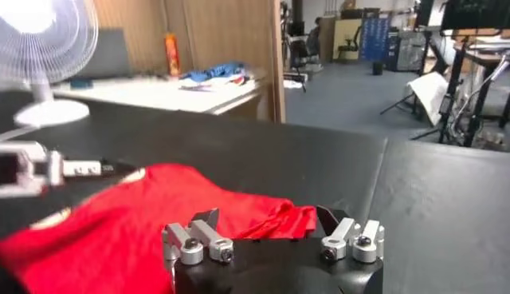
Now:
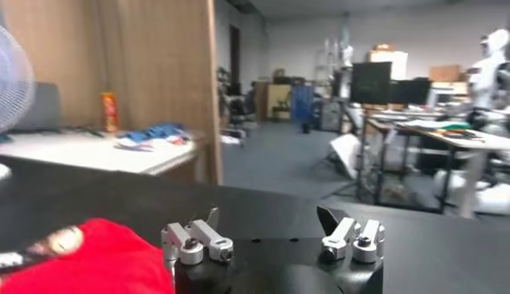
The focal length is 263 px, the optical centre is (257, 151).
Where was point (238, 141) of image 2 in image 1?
[301, 86]
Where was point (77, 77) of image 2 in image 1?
[140, 20]
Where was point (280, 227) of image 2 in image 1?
[360, 171]
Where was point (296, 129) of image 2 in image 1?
[365, 70]
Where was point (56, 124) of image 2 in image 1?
[126, 69]
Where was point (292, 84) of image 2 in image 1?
[364, 17]
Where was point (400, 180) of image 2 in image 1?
[500, 128]
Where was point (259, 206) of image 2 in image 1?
[332, 147]
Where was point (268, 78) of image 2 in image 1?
[336, 12]
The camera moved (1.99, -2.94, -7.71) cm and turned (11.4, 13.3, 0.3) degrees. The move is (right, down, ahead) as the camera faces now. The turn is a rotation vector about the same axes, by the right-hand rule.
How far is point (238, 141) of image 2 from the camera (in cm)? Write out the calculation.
Same point in image 1: (301, 86)
Lens distortion: small
Corrected for the turn = (301, 86) rotated by (-11.4, -13.3, -0.3) degrees = (239, 140)
Shift in x = 239 - 238 = 1 px, too small to triangulate
Depth ≈ 476.5 cm
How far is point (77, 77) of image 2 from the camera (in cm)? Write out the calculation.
Same point in image 1: (140, 20)
Lens distortion: small
Corrected for the turn = (140, 20) rotated by (-11.4, -13.3, -0.3) degrees = (70, 68)
Shift in y = 68 - 77 = -9 px, too small to triangulate
Depth ≈ 150.6 cm
